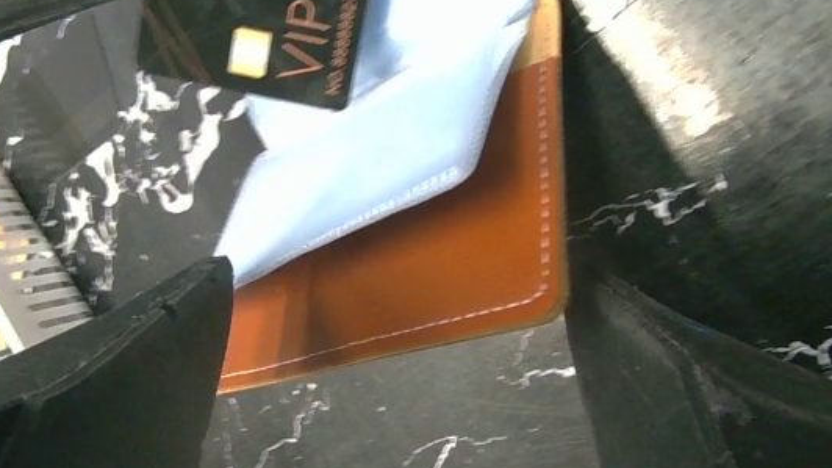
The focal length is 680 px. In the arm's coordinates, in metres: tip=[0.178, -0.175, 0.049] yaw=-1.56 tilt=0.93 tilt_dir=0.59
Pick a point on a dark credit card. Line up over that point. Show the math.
Dark credit card: at (255, 21)
Going straight down, the gripper lands at: (396, 276)
Offset right in the picture: about -0.040 m
Offset up in the picture: about 0.057 m
Picture right, in the arm's axes = (cos(yaw), sin(yaw)) = (cos(-1.56), sin(-1.56)) = (0.011, -1.000)
Picture up, in the arm's axes = (-sin(yaw), cos(yaw)) = (1.000, 0.011)
Move = offset right * picture right + offset up * picture up = -0.040 * (0.011, -1.000) + 0.057 * (1.000, 0.011) = (0.057, 0.041) m
Goal = tip + move = (0.178, -0.175) + (0.057, 0.041) = (0.235, -0.134) m
Length of the move = sqrt(0.057^2 + 0.041^2) = 0.070 m
Lined up already (within 0.02 m)? 0.070 >= 0.02, so no
